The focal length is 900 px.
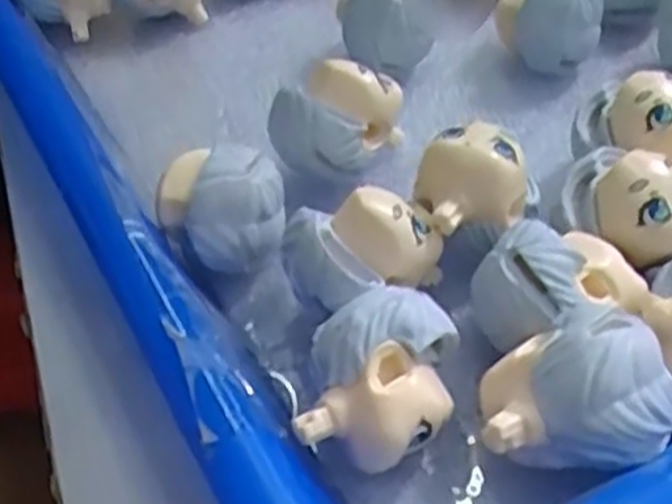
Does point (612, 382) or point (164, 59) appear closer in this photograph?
point (612, 382)

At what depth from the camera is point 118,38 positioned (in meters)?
0.245

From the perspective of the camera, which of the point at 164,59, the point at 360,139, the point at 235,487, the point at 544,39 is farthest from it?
the point at 164,59

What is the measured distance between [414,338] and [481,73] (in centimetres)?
10.3

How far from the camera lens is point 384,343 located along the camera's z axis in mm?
134

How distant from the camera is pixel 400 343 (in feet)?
0.443

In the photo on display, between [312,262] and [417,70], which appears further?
[417,70]

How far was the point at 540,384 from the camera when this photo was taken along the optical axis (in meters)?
0.131

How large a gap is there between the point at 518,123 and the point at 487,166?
0.052 meters

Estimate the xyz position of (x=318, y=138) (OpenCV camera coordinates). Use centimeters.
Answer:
(-0.3, -2.3, 17.8)

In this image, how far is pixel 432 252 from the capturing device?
0.159m

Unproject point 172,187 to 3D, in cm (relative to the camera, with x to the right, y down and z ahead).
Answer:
(-3.1, -1.2, 16.9)

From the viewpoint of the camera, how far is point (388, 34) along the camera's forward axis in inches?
8.14

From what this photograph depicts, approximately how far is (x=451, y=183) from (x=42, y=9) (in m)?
0.140

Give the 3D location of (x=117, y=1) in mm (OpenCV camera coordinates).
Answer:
(-60, -69, 247)

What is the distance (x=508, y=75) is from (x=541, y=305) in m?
0.093

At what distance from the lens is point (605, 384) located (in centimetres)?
12.6

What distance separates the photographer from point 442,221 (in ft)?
0.516

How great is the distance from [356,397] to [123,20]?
15.9 cm

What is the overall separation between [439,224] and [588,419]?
4.5 cm

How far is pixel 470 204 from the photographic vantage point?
0.523 ft

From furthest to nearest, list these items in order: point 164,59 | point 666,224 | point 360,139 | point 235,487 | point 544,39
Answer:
point 164,59 → point 544,39 → point 360,139 → point 666,224 → point 235,487

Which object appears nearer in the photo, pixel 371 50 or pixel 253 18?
pixel 371 50
